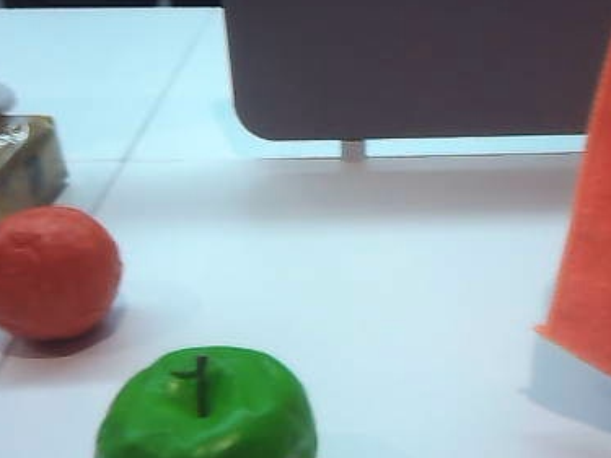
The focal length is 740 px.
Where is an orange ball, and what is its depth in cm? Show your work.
Location: (48, 268)
Endpoints: (34, 337), (60, 206)
Size in pixels = √((60 - 34)² + (337 - 206)²) = 134 px
Actual size ≈ 6.9 cm
Distance = focal length × actual size / size in pixels = 740 × 6.9 / 134 = 38.1 cm
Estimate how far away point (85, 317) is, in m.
0.393
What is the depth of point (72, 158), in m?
0.651
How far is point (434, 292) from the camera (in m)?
0.461
